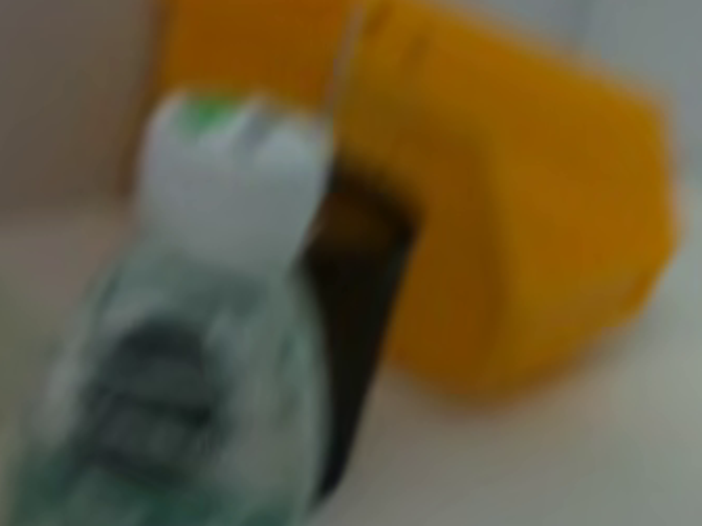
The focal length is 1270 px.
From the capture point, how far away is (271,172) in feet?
0.756

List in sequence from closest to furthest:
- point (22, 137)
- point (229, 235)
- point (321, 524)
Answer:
1. point (229, 235)
2. point (321, 524)
3. point (22, 137)

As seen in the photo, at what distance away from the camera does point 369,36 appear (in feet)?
2.096

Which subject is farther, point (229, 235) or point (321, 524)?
point (321, 524)

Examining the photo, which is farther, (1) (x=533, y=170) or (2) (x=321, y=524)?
(1) (x=533, y=170)

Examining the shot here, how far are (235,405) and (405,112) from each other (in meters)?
0.258

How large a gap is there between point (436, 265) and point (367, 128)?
0.059 m

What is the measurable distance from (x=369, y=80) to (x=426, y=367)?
11.4 centimetres

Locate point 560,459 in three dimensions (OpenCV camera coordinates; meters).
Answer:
(0.082, 0.077, 0.491)

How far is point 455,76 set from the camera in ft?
2.003

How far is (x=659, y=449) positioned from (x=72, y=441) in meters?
0.334

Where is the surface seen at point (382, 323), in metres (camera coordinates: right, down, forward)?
(0.010, 0.019, 0.401)

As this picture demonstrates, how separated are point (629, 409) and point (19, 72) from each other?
0.943 feet

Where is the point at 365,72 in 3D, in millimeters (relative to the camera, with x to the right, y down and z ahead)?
(6, -73, 488)

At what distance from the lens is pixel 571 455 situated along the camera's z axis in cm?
49.5

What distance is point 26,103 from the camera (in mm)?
533

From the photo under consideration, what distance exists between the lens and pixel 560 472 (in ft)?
1.580

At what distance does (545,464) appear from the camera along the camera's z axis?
48.5cm

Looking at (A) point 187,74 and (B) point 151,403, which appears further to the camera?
(A) point 187,74

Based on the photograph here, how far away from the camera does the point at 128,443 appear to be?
0.774 feet

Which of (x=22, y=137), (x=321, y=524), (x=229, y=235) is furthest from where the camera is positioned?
(x=22, y=137)

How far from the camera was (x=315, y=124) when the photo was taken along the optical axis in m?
0.513

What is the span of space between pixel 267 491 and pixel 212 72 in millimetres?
328
